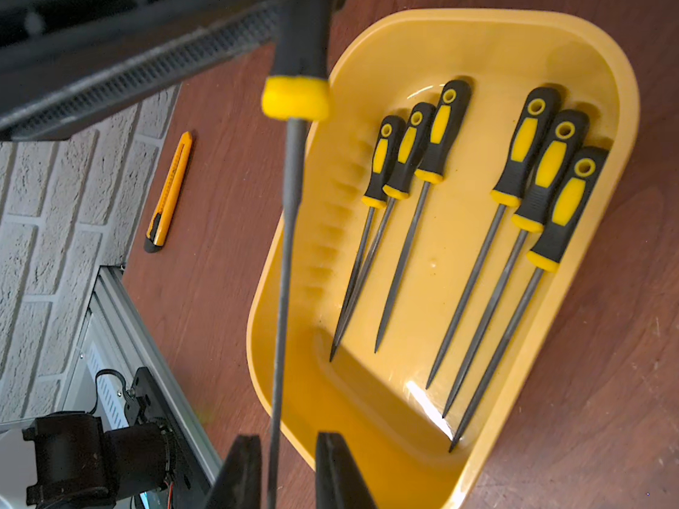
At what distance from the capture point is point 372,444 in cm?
27.2

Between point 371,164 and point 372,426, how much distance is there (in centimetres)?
17.2

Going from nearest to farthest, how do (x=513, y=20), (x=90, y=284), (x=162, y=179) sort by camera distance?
(x=513, y=20) < (x=162, y=179) < (x=90, y=284)

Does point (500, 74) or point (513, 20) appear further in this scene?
point (500, 74)

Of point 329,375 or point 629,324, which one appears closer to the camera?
point 629,324

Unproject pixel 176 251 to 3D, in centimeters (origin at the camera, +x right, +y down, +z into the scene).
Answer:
(-20.7, -0.4, 49.3)

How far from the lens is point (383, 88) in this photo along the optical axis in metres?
0.28

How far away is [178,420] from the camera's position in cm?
44.5

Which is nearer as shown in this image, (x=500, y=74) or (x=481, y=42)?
(x=481, y=42)

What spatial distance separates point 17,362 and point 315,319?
0.57 meters

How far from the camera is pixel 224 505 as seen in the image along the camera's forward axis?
67 mm

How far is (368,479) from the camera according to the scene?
243 mm

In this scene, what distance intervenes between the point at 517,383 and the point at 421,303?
10.0cm

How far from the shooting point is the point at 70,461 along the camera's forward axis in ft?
1.16

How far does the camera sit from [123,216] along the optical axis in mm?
609

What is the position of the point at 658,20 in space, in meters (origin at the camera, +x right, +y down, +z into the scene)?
(0.154, -0.107, 0.214)

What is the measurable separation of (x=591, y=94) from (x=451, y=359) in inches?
6.07

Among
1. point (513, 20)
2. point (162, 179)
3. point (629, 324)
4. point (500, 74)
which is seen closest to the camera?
point (513, 20)

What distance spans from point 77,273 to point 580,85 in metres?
0.67

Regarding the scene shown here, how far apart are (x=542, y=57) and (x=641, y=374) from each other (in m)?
0.15

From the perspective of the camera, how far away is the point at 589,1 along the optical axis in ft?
0.76

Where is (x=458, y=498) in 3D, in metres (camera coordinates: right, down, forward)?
(0.051, 0.100, 0.194)

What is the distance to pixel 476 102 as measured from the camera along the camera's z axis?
0.866 feet
